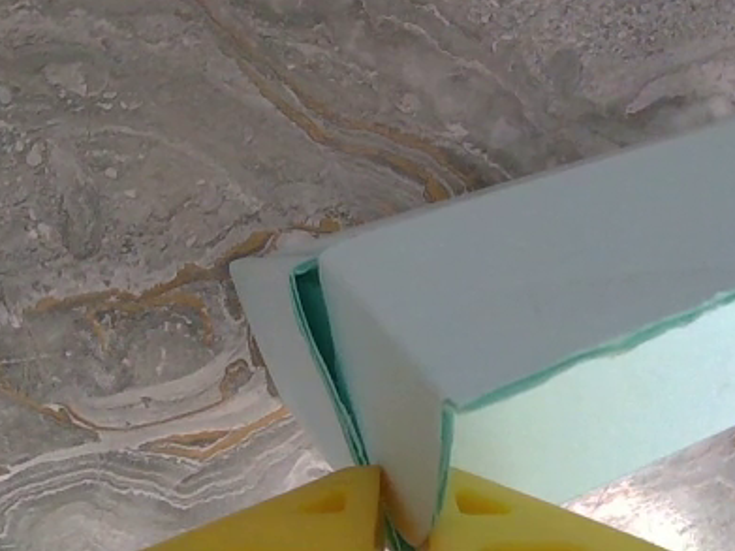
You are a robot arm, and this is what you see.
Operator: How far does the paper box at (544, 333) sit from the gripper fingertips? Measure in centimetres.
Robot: My estimate: 3.2 cm.
